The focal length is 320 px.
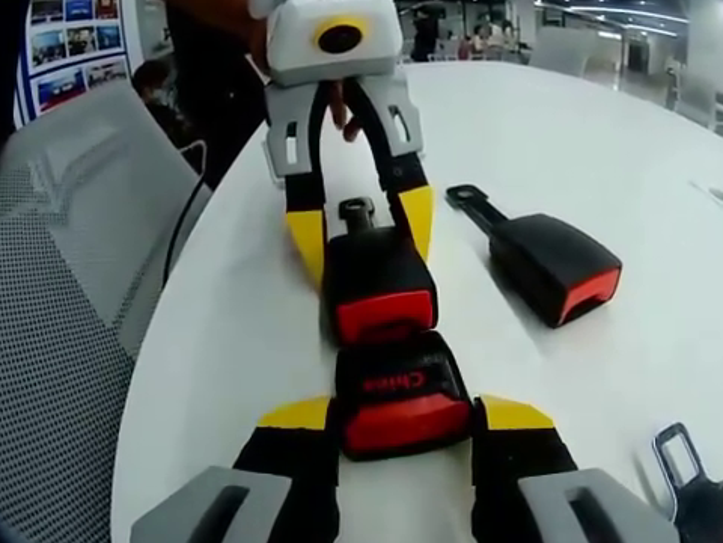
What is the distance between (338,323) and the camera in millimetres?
142

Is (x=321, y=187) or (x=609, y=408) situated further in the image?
(x=321, y=187)

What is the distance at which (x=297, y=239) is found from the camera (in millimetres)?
180

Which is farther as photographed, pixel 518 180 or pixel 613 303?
pixel 518 180

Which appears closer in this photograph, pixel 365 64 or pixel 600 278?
pixel 600 278

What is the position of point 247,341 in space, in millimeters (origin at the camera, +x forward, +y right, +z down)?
(171, -65, 40)

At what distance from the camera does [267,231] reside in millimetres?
264

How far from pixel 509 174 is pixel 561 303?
201 millimetres

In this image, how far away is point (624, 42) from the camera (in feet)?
9.312

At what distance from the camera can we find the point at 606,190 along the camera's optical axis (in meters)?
0.241

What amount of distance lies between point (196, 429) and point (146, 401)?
0.148 ft

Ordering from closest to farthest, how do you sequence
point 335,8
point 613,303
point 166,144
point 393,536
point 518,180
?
point 393,536
point 335,8
point 613,303
point 518,180
point 166,144

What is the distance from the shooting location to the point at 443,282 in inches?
7.23

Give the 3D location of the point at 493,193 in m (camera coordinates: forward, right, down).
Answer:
(0.259, 0.115, -0.069)

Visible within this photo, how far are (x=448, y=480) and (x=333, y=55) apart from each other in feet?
0.669

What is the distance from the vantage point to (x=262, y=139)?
1.735 ft

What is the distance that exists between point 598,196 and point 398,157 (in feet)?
0.675

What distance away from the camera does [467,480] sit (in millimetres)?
98

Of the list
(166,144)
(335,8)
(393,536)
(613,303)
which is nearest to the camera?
(393,536)

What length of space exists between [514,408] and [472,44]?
5280mm

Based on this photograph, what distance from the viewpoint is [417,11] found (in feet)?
13.182

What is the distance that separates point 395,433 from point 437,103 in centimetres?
63.4

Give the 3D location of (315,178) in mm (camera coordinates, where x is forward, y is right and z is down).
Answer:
(179, -27, -53)
